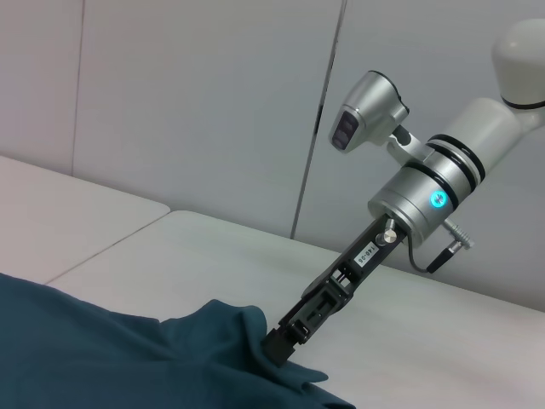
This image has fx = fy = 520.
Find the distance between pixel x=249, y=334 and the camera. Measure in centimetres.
That's 48.6 cm.
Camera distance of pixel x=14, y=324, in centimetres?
Pixel x=14, y=324 sits about 45.9 cm away.
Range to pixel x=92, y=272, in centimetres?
Roughly 58.1 cm from the viewpoint.
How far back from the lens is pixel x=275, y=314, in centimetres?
56.7 cm from the camera.
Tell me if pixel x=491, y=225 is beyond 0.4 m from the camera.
yes
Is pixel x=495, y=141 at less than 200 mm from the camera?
no
